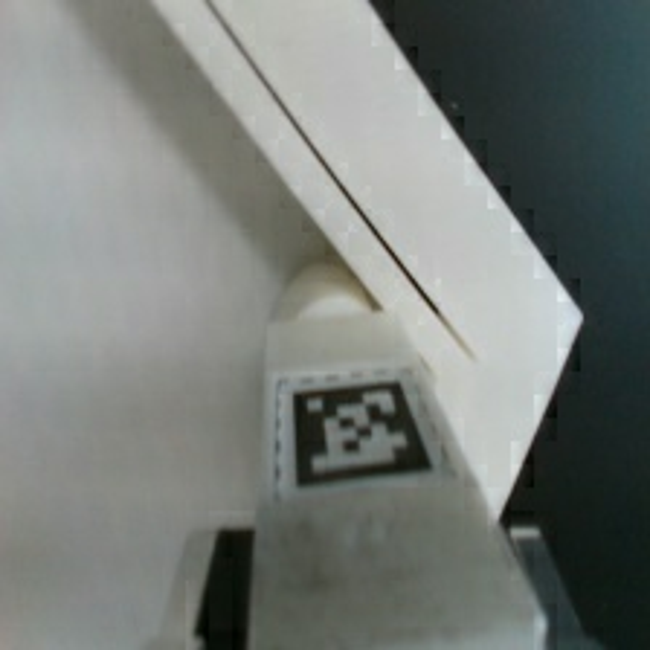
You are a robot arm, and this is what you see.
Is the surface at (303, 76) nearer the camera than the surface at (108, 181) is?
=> yes
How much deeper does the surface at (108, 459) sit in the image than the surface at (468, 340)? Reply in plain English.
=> The gap is 2.1 centimetres.
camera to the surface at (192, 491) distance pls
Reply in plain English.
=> Its depth is about 14.0 centimetres.
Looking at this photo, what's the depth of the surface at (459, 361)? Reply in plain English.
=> 11.6 centimetres, roughly.
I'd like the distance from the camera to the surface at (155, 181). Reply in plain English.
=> The depth is 12.7 centimetres.
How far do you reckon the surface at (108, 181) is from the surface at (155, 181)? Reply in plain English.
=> 1.2 centimetres
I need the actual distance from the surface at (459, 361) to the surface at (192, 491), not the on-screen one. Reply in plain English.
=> Roughly 8.2 centimetres in a straight line.
